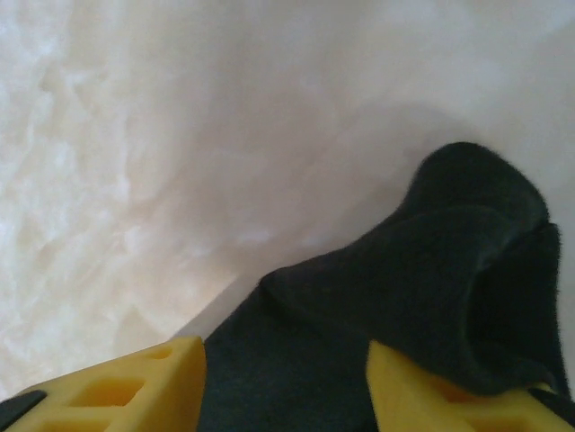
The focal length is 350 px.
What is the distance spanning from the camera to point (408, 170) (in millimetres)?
86

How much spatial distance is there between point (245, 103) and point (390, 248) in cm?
5.8

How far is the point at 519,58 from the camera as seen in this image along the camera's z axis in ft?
0.242

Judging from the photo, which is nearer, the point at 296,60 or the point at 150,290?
the point at 296,60

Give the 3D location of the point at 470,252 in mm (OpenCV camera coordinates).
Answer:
(37, 7, 71)

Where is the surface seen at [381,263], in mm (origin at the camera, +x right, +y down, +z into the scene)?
(21, 10, 80)

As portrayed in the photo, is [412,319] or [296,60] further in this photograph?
[296,60]

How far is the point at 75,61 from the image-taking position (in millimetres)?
130

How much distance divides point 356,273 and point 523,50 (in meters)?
0.059

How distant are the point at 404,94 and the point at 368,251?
0.038m

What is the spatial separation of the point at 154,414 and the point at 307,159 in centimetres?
6.8

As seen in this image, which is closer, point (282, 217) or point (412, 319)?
point (412, 319)

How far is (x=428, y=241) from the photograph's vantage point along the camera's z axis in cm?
7.4

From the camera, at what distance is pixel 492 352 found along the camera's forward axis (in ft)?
0.236

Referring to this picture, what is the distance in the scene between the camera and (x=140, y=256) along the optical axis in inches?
5.01

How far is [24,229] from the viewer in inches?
6.13

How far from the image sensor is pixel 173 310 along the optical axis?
0.406ft

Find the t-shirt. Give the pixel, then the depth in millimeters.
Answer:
(467, 234), 72 millimeters
